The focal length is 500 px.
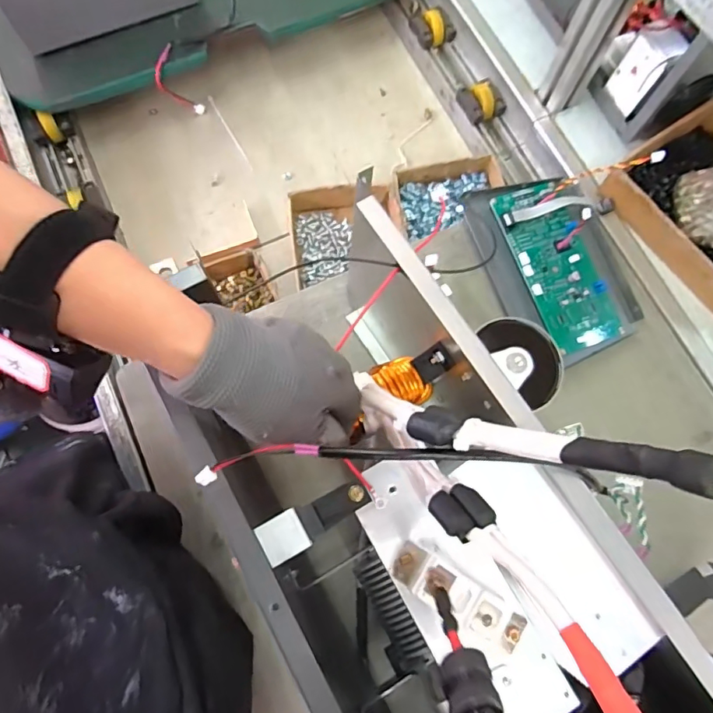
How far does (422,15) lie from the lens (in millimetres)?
758

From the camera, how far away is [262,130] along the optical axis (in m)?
0.751

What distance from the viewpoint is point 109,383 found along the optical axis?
55.7cm

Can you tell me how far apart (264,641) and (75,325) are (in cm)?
38.5

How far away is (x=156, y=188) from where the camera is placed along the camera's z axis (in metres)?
0.719

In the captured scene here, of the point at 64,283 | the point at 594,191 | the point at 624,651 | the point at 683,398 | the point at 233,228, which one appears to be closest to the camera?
the point at 64,283

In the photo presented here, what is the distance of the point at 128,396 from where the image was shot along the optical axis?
56.4 centimetres

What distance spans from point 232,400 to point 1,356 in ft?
0.432

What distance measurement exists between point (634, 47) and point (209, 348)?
64.0cm

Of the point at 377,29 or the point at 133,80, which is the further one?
the point at 377,29

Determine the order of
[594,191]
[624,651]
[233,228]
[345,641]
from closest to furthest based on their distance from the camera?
[624,651]
[345,641]
[594,191]
[233,228]

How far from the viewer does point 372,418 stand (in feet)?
1.168

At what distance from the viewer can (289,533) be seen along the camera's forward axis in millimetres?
304

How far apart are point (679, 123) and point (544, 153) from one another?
0.512 feet

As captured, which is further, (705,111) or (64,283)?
(705,111)

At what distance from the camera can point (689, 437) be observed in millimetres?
563

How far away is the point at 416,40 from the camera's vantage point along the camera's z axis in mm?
764

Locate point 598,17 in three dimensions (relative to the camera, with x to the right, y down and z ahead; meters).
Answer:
(0.265, -0.370, 0.547)

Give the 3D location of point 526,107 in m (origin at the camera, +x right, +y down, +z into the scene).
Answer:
(0.233, -0.340, 0.686)

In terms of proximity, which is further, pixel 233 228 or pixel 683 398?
pixel 233 228

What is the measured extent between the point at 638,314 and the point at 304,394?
0.480 metres

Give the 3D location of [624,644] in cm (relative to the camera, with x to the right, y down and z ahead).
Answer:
(17.2, 18.5, 32.2)

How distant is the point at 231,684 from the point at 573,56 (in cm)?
72.8
